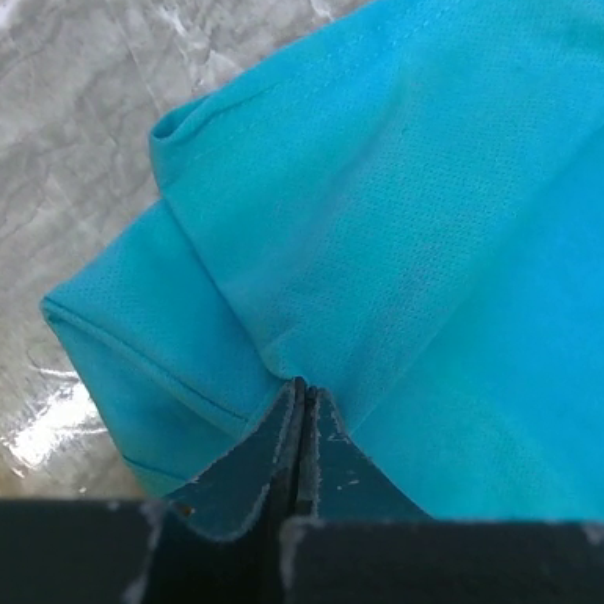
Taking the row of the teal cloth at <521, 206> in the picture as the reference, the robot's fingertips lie below it.
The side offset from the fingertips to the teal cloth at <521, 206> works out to 0.065 meters right.
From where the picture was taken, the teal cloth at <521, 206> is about 0.197 meters away.
